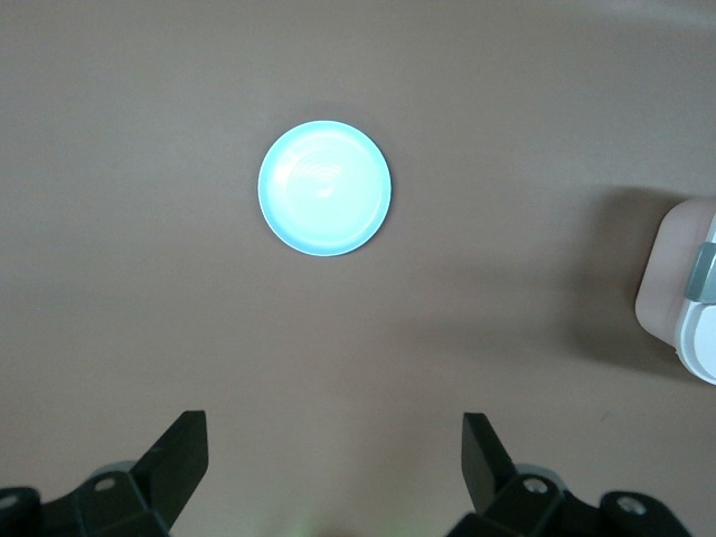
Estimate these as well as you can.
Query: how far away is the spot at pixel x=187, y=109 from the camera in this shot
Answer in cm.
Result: 61.0
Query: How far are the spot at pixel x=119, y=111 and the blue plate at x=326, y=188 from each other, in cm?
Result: 31.8
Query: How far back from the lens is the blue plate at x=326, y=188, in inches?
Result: 24.0
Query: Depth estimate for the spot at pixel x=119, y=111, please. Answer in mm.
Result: 616
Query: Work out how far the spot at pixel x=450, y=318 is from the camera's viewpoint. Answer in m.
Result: 0.639
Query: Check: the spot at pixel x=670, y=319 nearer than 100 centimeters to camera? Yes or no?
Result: Yes
